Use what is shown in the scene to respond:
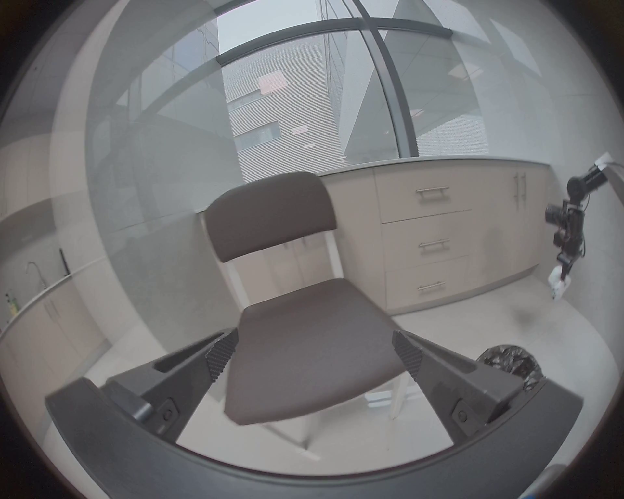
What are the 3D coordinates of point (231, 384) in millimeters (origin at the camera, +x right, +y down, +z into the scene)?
(-147, 249, 239)

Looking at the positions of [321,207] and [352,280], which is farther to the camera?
[352,280]

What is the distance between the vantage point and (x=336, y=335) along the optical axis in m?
0.32

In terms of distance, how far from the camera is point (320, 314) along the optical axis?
1.295 feet

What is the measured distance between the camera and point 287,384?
233 millimetres

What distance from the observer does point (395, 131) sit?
92.8cm

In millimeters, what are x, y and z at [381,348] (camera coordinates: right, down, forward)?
(124, 176, 258)

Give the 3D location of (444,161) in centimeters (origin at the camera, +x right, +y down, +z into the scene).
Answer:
(52.9, -35.4, 51.0)

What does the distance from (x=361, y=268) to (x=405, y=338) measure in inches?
26.28

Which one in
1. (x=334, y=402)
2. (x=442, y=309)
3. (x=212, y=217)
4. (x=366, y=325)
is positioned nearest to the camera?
(x=334, y=402)

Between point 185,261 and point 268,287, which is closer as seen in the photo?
point 185,261

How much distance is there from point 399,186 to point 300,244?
465 millimetres

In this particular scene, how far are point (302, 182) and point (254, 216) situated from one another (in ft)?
0.56

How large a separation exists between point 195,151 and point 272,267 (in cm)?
72.9

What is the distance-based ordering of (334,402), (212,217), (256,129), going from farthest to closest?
(256,129), (212,217), (334,402)

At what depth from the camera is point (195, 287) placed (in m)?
0.62

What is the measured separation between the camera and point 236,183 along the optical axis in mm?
1065

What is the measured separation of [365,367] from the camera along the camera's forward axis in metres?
0.23

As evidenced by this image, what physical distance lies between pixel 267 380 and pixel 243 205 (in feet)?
1.40

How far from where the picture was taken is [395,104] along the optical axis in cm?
79.6

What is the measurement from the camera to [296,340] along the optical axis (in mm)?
329

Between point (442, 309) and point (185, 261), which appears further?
point (442, 309)

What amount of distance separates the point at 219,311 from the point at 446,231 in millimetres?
1117
